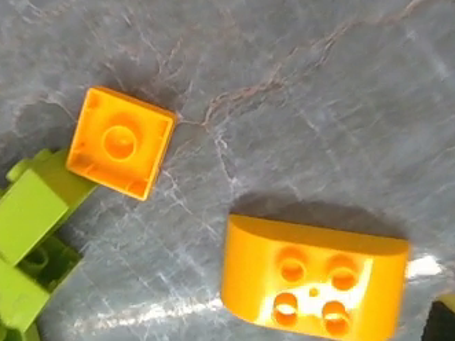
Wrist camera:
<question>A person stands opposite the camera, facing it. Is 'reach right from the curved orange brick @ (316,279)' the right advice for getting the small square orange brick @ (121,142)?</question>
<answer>yes</answer>
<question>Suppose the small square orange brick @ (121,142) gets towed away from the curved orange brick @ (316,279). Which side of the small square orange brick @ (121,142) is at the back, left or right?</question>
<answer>right</answer>
